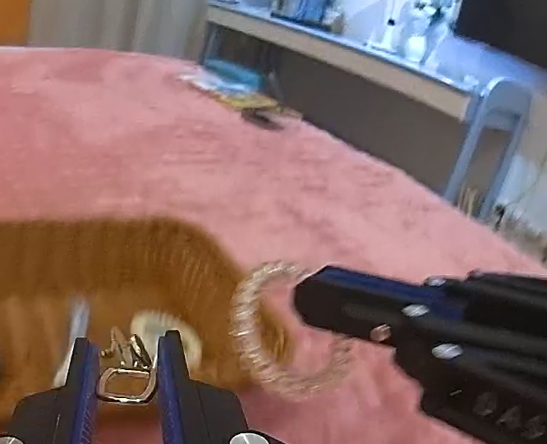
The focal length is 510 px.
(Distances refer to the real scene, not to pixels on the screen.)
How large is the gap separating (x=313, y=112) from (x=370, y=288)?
88.44 inches

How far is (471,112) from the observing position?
145.4 centimetres

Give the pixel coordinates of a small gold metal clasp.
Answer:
(125, 377)

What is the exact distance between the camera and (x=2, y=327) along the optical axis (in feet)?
1.043

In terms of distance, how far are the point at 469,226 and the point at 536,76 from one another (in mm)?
1208

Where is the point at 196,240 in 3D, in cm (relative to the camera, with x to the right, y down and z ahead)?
(-6.4, 1.6, 42.0)

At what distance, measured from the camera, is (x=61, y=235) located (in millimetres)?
374

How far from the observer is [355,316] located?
0.540 feet

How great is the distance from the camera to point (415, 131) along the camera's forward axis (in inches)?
76.04

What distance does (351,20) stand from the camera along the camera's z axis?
2.328 m

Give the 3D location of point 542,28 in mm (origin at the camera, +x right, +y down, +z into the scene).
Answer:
(1056, -690, 1604)

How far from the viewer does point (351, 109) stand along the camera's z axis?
85.58 inches

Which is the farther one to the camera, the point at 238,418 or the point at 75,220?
the point at 75,220

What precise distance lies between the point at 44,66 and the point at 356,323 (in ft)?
3.837

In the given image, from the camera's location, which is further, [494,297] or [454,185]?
[454,185]

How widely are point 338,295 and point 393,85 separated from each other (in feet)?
5.122

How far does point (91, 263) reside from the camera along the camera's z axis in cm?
39.2

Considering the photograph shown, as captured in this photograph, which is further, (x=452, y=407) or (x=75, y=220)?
(x=75, y=220)
